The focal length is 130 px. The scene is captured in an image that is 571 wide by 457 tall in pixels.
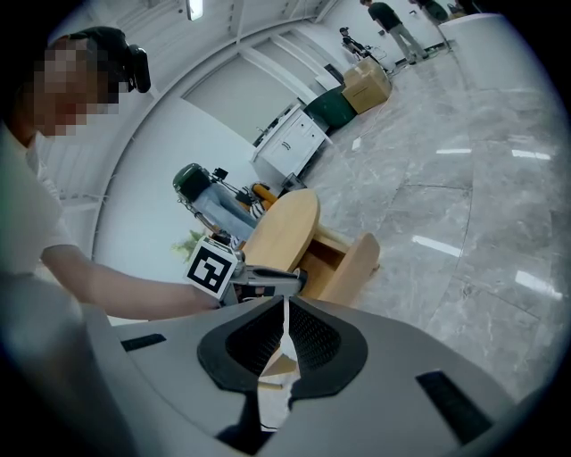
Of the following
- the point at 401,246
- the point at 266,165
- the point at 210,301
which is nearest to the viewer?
the point at 210,301

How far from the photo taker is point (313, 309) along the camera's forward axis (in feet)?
0.255

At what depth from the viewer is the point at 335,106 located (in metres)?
1.661

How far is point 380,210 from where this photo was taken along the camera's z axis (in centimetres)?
67.8

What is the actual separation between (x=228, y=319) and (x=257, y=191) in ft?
4.831

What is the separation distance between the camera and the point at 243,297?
0.196m

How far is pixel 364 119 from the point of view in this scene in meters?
1.447

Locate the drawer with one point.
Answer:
[343,258]

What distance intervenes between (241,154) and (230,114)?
782 millimetres

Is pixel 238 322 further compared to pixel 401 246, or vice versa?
pixel 401 246

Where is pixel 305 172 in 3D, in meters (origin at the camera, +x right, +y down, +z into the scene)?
(0.303, -0.898, 2.096)

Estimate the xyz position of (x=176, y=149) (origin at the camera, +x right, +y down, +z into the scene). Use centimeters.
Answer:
(-162.1, -114.7, 147.7)

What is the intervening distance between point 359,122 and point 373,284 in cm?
211.8

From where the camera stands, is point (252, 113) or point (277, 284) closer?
point (277, 284)

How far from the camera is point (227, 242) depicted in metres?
1.840

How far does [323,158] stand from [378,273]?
5.866 feet

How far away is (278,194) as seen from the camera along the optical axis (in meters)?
2.199

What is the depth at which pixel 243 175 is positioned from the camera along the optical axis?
6.333 feet
